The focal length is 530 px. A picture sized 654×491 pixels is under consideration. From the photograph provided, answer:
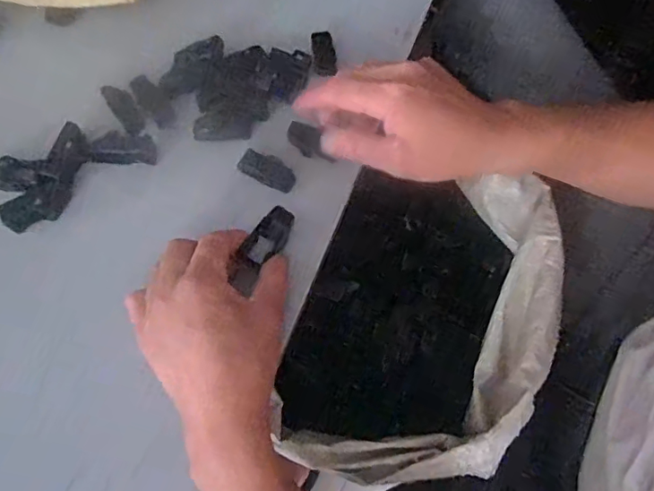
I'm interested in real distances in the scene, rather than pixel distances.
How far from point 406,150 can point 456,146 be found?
0.117ft

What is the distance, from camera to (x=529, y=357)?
40.6 centimetres

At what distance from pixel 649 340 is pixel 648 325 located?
0.021 meters

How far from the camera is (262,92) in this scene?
1.458ft

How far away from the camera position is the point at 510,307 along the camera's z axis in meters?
0.444

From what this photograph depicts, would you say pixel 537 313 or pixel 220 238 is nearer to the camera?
pixel 220 238

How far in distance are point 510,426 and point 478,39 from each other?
0.359 m

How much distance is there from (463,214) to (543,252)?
3.32 inches

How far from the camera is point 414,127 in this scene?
36.4cm

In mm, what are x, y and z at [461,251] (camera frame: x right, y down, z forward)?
(127, 5, 499)

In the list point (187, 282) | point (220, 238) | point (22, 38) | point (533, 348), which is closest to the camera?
point (187, 282)

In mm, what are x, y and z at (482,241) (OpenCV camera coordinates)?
(148, -4, 504)

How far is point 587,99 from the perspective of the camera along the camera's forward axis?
50.1 cm

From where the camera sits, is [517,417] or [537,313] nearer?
[517,417]

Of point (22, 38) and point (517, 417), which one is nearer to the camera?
point (517, 417)

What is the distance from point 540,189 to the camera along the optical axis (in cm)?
48.5

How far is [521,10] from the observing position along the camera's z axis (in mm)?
507

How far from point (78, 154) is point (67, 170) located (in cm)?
1.5

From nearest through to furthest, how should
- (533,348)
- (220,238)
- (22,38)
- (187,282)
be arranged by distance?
(187,282), (220,238), (533,348), (22,38)

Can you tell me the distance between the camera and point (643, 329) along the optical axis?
42.8 cm

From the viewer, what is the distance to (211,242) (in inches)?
13.79

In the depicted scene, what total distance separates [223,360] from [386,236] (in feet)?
0.752

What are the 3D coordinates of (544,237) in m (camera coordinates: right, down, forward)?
(0.189, -0.007, 0.461)
